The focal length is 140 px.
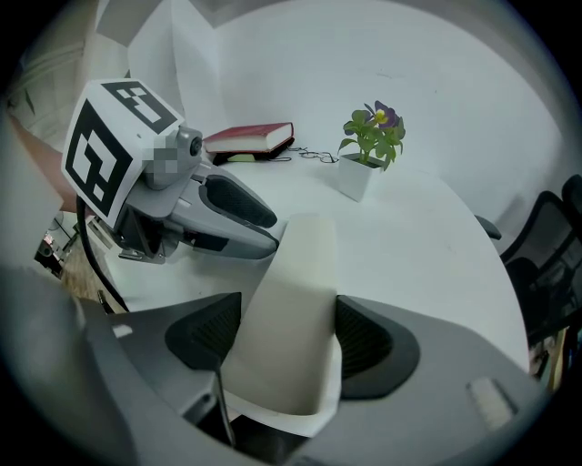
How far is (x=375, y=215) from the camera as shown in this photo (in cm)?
19.4

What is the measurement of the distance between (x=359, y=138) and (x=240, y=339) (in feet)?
0.813

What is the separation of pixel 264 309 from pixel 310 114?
515mm

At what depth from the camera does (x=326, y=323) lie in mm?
74

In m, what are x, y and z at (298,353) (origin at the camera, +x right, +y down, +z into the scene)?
(0.005, 0.069, 0.061)

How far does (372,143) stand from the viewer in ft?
0.489

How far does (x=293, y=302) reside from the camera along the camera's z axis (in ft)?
0.270

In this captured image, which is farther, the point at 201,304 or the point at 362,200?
the point at 362,200

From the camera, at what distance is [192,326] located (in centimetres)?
4.2

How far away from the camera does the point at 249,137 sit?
0.313 m

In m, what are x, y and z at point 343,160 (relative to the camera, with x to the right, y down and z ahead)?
(0.086, -0.112, 0.199)

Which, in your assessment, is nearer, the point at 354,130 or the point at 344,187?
the point at 354,130

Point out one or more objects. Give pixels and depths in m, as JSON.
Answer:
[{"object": "case", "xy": [296, 301], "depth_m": 0.082}]

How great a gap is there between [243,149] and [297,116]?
217mm

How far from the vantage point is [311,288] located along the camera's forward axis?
8.8cm

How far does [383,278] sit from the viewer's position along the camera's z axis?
0.123m

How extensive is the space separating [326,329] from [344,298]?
0.89 inches

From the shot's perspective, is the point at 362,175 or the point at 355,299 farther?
the point at 362,175
